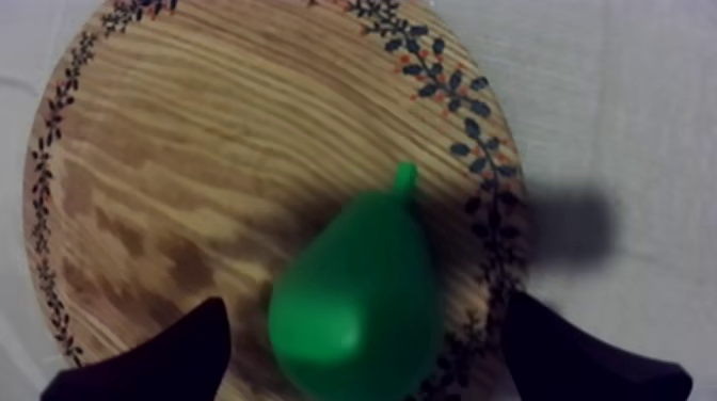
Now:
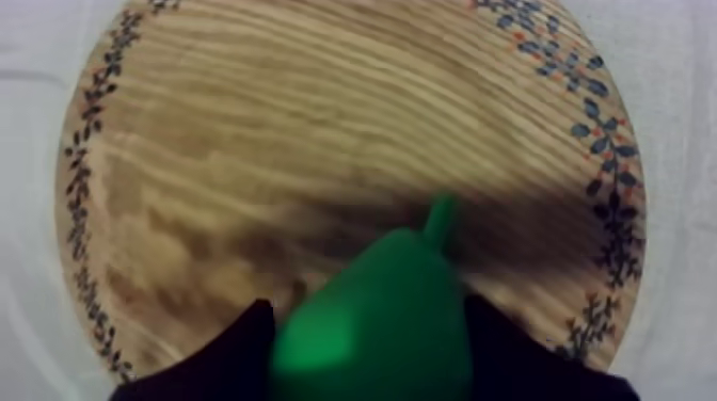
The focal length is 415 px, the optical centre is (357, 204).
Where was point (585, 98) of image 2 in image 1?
[466, 118]
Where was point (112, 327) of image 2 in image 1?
[67, 315]
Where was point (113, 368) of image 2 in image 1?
[67, 352]
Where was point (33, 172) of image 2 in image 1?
[7, 171]
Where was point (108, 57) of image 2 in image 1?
[68, 72]
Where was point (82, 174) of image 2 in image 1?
[45, 175]
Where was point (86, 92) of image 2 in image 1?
[51, 102]
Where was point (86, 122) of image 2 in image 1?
[50, 129]
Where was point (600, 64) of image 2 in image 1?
[484, 85]
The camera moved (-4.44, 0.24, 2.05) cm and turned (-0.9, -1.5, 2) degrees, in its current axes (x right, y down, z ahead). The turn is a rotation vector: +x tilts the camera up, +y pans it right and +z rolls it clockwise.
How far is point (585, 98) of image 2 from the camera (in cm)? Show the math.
Same point in image 1: (466, 118)
Lens distortion: too large to triangulate
Depth ≈ 15.0 cm
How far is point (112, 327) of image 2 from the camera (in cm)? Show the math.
Same point in image 1: (67, 315)
Lens distortion: too large to triangulate
Depth ≈ 22.7 cm
